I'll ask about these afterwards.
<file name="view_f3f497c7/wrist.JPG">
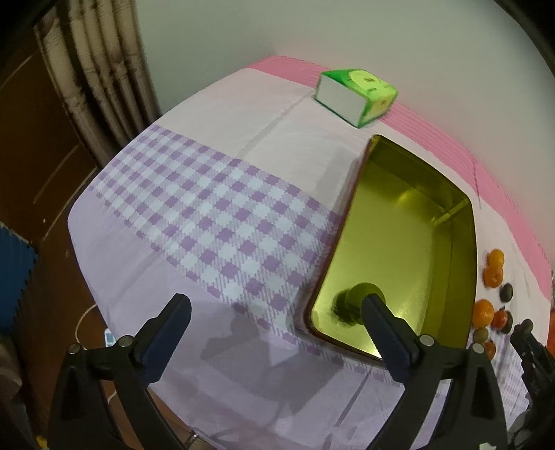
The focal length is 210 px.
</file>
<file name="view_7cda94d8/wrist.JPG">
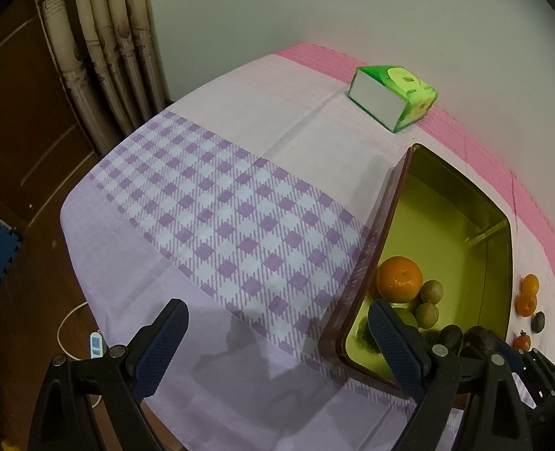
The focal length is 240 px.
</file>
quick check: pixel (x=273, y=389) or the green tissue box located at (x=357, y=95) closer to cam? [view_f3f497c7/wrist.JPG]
Pixel (x=273, y=389), I think.
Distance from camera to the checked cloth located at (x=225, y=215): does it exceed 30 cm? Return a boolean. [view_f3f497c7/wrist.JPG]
false
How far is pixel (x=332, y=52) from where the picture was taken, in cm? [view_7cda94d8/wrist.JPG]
It's 41.7 cm away.
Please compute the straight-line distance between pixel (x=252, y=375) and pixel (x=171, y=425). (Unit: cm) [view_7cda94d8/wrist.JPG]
They're about 8.3 cm apart.
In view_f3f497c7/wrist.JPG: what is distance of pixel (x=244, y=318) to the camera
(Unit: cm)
It's roughly 16.9 cm from the lens.
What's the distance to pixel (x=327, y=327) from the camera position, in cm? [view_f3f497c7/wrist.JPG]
Around 17.1 cm.
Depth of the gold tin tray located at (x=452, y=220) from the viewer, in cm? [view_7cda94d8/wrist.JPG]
23.4 cm from the camera.
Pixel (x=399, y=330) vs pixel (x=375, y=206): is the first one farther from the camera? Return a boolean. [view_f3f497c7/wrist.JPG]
false
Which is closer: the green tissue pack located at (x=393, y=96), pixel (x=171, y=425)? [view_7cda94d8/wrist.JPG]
Should be pixel (x=171, y=425).
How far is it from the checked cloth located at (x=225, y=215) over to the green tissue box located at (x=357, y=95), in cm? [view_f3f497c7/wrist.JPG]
roughly 25.6 cm
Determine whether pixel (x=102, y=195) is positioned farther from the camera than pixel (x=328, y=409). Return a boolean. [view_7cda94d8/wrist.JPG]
true
